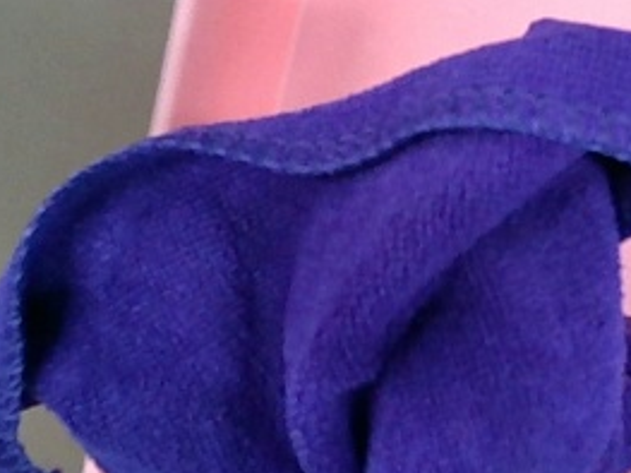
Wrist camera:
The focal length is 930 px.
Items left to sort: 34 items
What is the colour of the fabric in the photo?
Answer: Bluish purple.
Can you tell me which is farther away, the spot at pixel [404, 147] or the spot at pixel [560, 8]?
Answer: spot at pixel [560, 8]
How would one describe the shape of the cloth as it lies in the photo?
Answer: The cloth is crumpled into an irregular shape with curved folds and a wavy edge.
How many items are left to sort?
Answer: 34 items.
How far back from the cloth at [349, 356] is the spot at pixel [75, 414] along the optical axis (centimetres)? Round it. Number only.
Answer: 3
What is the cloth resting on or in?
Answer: The cloth is resting on or in a pink object that resembles a bin.
